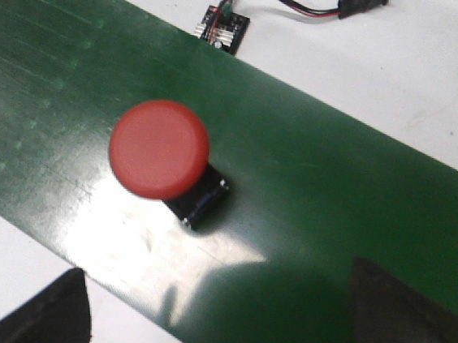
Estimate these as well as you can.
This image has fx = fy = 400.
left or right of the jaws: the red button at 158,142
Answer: Left
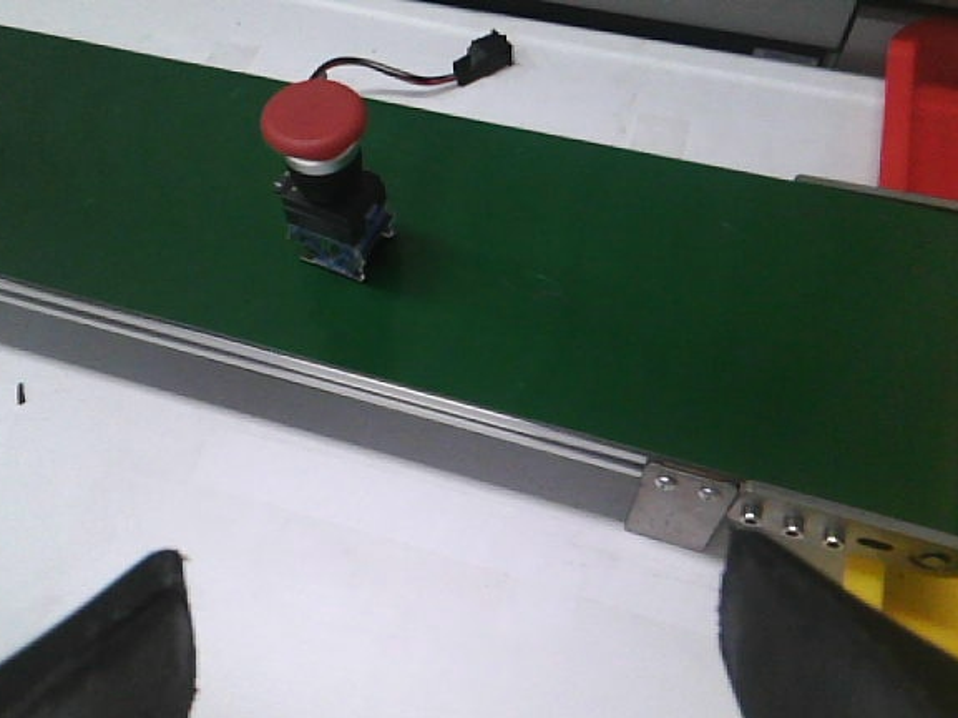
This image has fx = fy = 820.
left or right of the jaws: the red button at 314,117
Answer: Left
